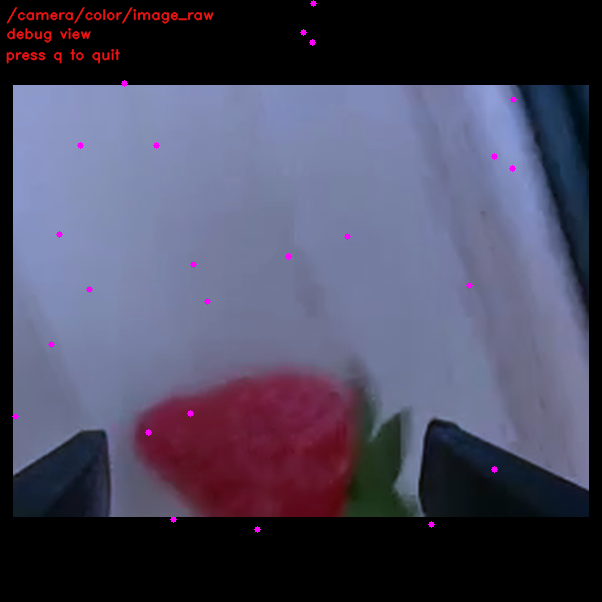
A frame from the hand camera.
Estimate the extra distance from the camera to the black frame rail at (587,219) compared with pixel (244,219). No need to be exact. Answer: 0.03 metres.
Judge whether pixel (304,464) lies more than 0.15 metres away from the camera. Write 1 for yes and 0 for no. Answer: 0
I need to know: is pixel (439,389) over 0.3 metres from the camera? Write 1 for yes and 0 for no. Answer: 0
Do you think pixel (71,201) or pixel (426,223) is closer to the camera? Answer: Pixel (71,201).
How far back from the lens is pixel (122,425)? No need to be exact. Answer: 0.12 metres.
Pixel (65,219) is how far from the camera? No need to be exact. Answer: 0.12 metres.
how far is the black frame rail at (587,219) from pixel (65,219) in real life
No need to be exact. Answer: 0.11 metres.
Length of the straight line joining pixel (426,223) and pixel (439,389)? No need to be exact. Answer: 0.03 metres.
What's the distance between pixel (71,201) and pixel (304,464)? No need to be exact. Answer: 0.06 metres.
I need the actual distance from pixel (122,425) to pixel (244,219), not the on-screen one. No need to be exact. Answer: 0.04 metres.
